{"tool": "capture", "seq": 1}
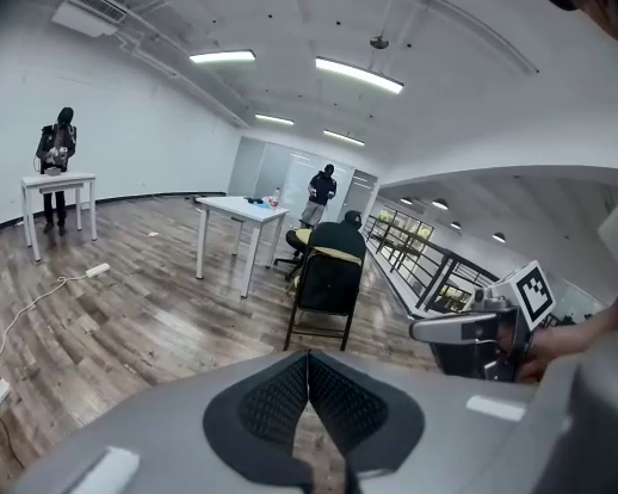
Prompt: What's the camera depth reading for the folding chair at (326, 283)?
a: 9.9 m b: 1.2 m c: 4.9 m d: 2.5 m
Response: b

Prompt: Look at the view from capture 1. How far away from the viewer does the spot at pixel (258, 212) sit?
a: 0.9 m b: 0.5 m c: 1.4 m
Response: c

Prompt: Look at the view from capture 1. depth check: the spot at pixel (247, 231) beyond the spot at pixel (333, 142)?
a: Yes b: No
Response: b

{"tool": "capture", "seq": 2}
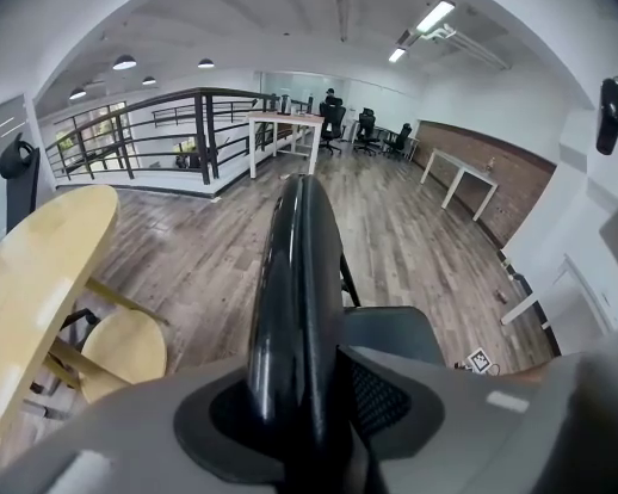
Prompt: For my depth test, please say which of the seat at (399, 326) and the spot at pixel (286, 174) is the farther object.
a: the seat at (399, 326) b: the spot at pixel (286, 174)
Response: b

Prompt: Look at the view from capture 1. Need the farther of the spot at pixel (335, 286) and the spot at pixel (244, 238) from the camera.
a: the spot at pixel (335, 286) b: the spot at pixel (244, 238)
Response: b

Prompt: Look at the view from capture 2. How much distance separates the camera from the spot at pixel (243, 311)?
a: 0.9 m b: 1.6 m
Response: a

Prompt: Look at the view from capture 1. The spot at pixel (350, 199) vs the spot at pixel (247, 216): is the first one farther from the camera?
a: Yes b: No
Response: a

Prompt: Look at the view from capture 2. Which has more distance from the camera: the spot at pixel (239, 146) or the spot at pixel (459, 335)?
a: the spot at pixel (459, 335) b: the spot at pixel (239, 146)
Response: b

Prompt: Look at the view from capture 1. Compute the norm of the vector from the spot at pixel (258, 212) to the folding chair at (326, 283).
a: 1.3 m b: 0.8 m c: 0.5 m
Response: b

